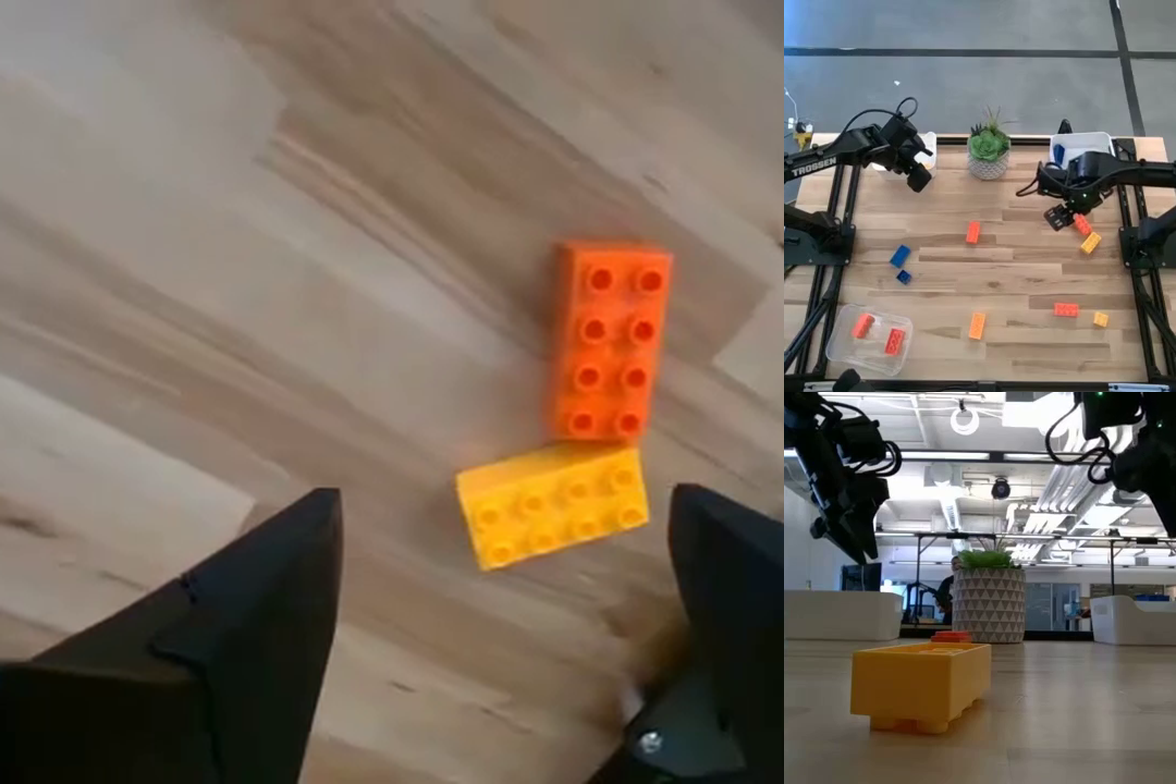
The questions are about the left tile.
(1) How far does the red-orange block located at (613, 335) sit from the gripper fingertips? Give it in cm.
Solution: 13.3 cm
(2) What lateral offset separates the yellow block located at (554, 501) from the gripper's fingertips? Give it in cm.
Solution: right by 2.7 cm
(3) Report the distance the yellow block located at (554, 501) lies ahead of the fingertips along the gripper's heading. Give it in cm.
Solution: 12.4 cm
